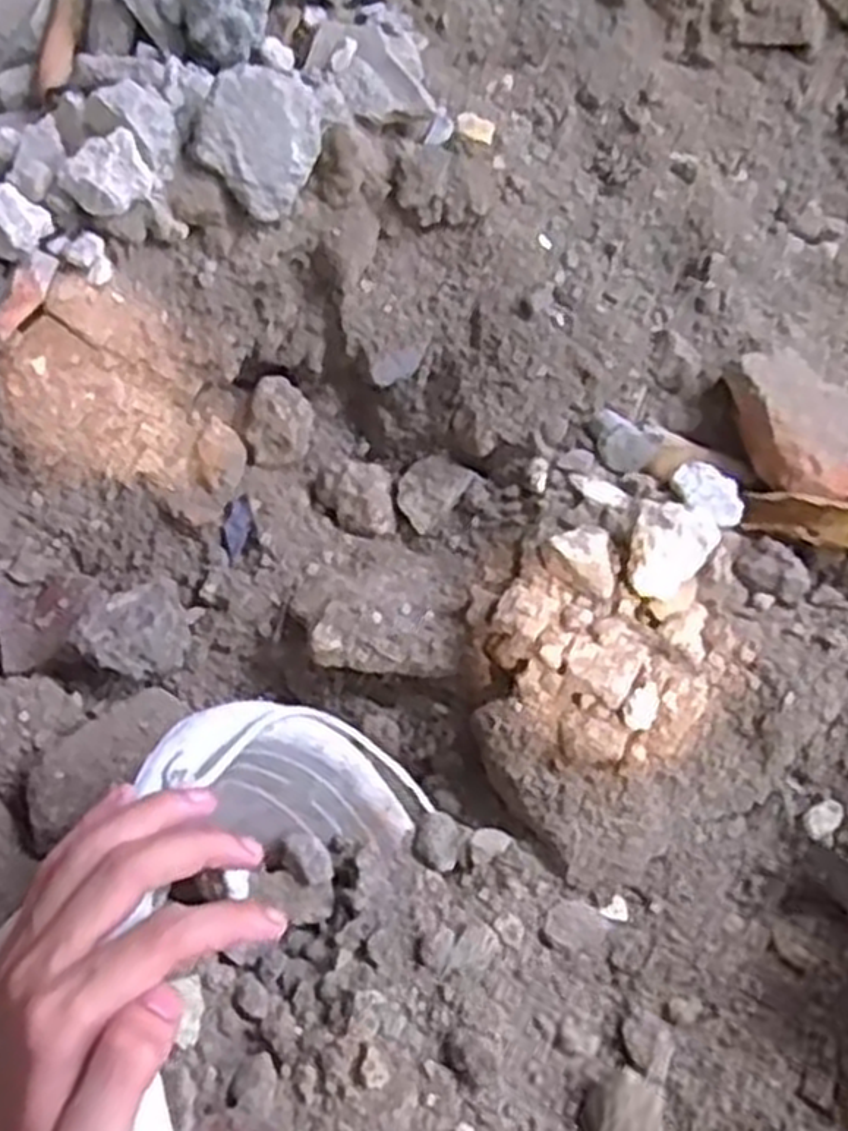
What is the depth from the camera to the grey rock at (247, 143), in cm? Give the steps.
Opposite edges: (308, 84), (244, 211)
Actual size across the view ≈ 8.1 cm
Size in pixels = √((308 − 244)² + (211 − 84)²) = 142 px
Focal length ≈ 1070 px
Depth = focal length × actual size ÷ size in pixels = 1070 × 8.1 ÷ 142 = 61.0 cm
